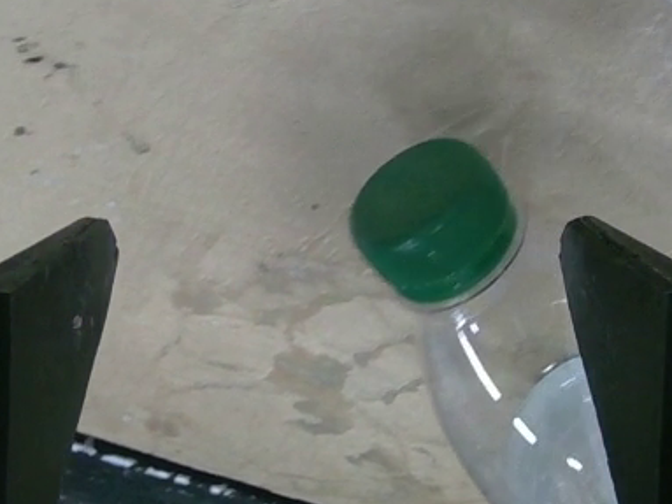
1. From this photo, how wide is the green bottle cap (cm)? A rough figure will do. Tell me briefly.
Close to 3 cm.
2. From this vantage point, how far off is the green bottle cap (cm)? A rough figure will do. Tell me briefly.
Around 14 cm.
